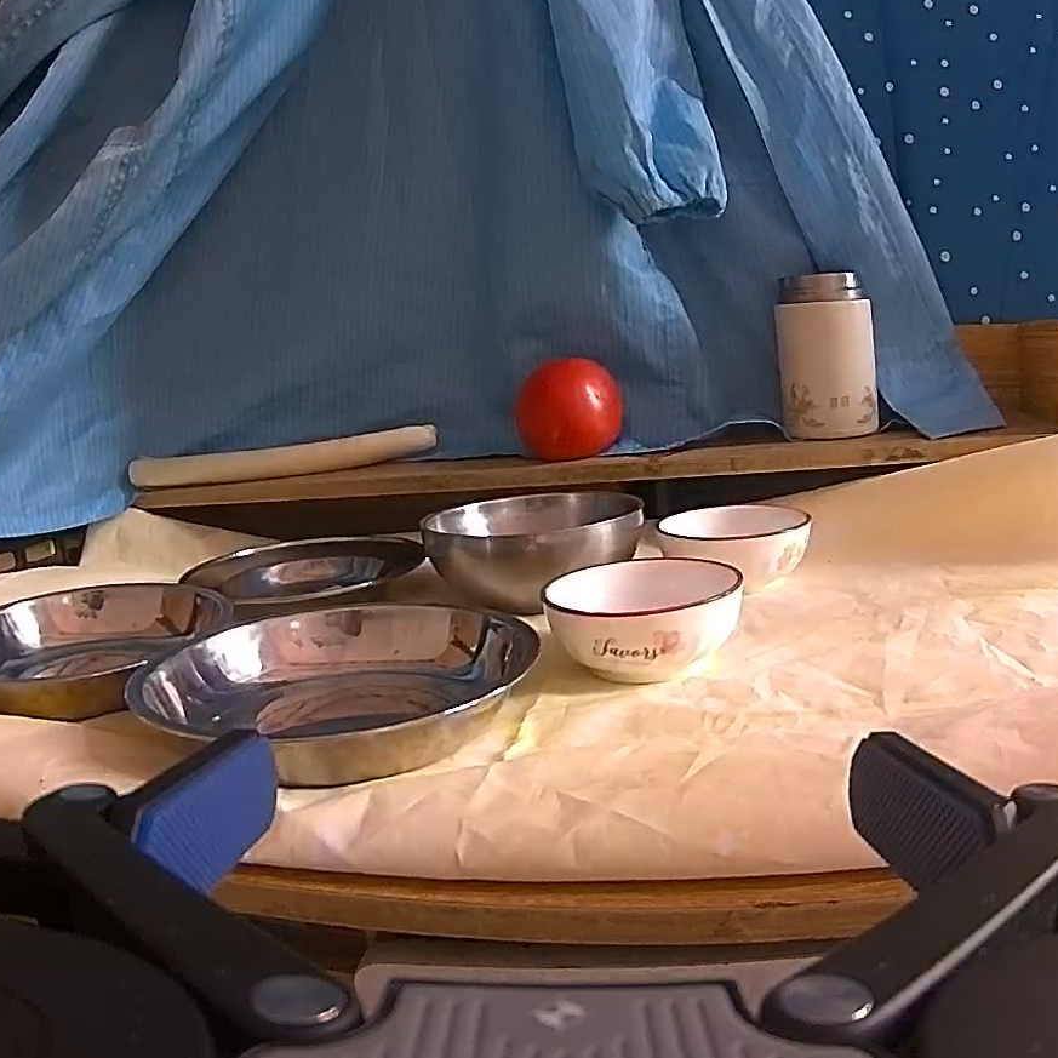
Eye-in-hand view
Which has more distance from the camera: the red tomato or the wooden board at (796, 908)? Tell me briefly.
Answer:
Probably the red tomato.
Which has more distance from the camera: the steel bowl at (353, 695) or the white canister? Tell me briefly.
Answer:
Probably the white canister.
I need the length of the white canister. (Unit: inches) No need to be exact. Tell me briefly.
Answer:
I'd say 4 in.
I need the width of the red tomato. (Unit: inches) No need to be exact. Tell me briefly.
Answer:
Best guess: 3 in.
